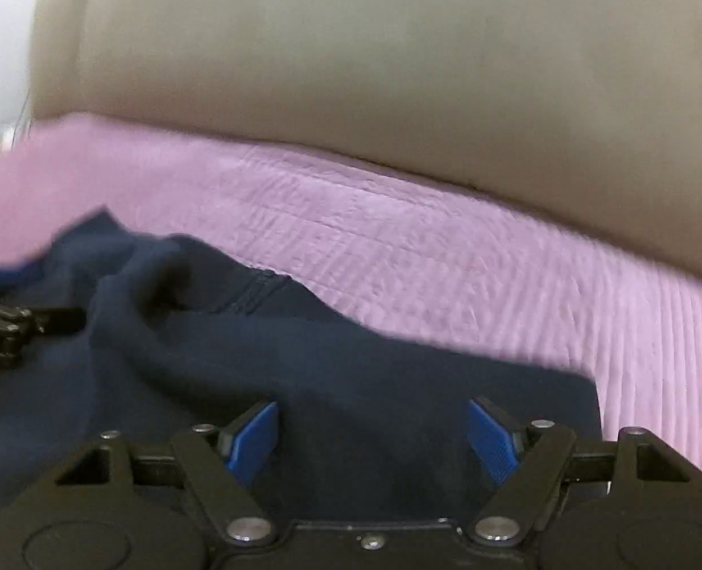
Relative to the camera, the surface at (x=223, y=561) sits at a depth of 4.7 cm.
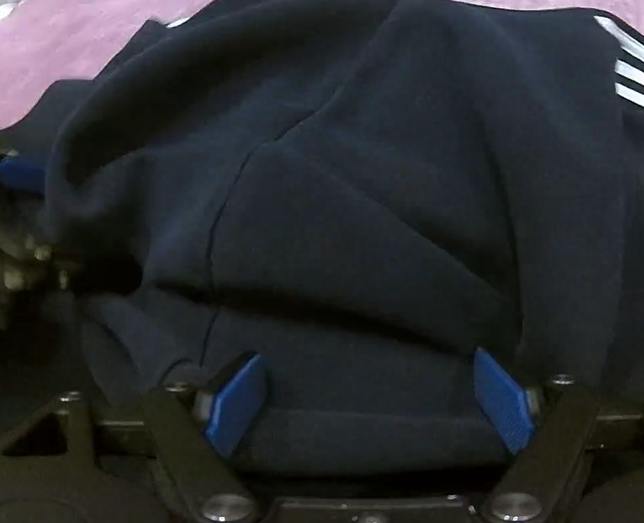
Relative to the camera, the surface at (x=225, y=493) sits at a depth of 6.0 cm.
